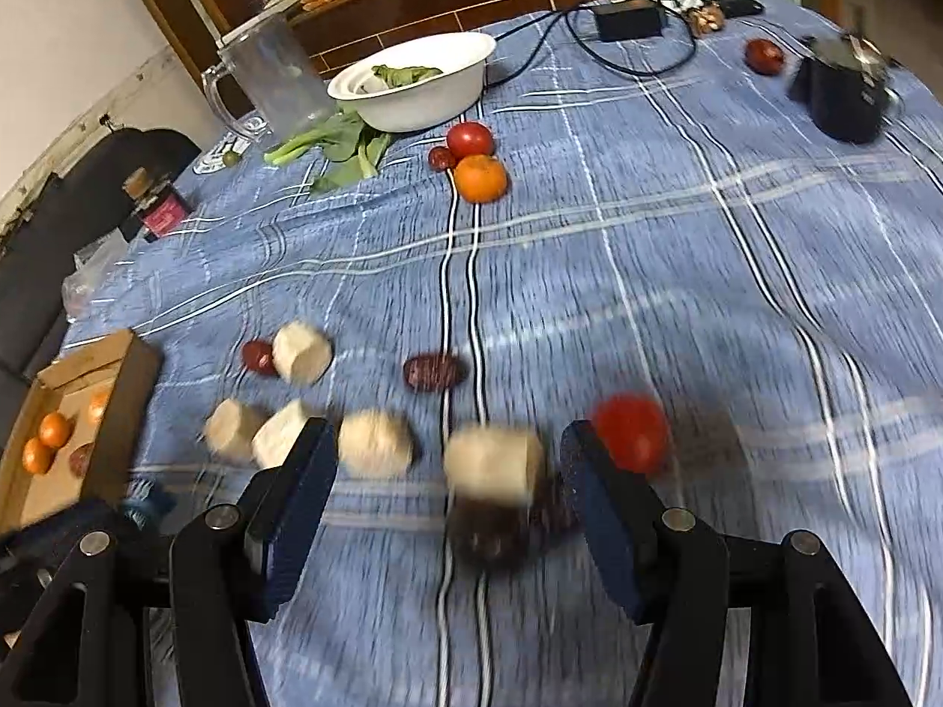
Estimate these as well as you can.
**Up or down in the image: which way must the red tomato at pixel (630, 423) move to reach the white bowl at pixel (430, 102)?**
Up.

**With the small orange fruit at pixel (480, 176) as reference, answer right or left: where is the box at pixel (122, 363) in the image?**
Left.

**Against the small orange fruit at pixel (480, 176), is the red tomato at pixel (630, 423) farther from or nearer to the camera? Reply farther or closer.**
Closer.

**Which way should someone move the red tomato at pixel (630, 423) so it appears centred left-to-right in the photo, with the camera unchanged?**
Left.

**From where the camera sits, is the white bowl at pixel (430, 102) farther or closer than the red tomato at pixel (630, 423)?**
Farther.

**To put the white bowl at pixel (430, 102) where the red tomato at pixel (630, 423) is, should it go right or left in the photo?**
Right.

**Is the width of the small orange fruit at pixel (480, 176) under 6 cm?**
Yes.

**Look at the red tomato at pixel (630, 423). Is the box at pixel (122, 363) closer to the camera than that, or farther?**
Farther.

